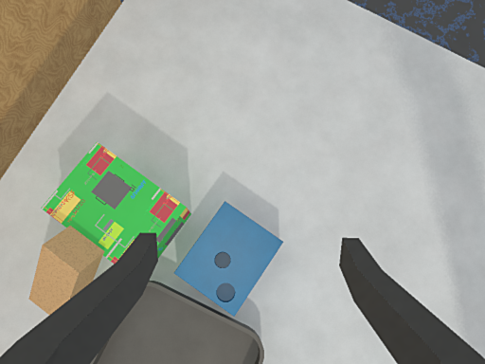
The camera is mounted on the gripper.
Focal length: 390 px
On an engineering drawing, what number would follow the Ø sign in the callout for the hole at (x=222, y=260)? 0.019 m
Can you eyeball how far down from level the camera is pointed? 78 degrees
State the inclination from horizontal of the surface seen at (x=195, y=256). 0 degrees
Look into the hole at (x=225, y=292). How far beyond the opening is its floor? 0.017 m
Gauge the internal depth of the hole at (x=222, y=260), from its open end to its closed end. 0.028 m
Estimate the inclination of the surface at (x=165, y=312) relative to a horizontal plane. 0 degrees
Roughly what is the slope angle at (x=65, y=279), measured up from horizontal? 45 degrees
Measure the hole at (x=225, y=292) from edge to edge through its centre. 0.021 m
